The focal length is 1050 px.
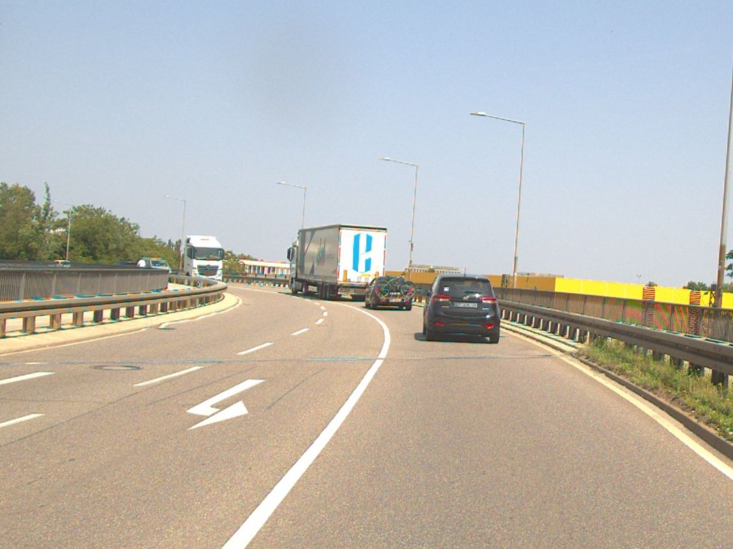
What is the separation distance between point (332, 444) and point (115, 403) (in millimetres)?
3722

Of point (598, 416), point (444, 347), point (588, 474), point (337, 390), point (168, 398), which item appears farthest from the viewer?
point (444, 347)

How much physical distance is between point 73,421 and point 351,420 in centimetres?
283

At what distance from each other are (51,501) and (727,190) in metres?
19.9

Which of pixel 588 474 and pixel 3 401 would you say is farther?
pixel 3 401

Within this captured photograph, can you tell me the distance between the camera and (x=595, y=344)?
20486 millimetres

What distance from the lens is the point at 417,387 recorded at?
48.7 feet

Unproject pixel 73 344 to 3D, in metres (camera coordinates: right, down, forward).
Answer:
(-5.84, 1.34, 21.73)

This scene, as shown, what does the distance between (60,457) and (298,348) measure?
13005mm

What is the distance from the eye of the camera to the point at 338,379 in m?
15.9

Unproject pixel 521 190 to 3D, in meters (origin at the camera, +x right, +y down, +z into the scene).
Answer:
(7.32, -3.79, 49.05)

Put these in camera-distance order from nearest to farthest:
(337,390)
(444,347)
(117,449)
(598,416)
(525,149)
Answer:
(117,449) < (598,416) < (337,390) < (444,347) < (525,149)

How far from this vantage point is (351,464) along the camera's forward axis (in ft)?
28.4

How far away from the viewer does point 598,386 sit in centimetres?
1537

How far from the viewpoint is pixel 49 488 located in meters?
7.73

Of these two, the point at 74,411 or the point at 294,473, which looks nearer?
the point at 294,473

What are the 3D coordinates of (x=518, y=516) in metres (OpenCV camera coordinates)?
(0.99, 1.51, 6.81)

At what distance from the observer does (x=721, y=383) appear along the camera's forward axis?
1222 centimetres

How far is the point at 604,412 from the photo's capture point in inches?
482

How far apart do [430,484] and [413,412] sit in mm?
4223

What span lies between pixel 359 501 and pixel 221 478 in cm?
135

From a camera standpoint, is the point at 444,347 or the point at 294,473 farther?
the point at 444,347

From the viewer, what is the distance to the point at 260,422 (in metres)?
11.2
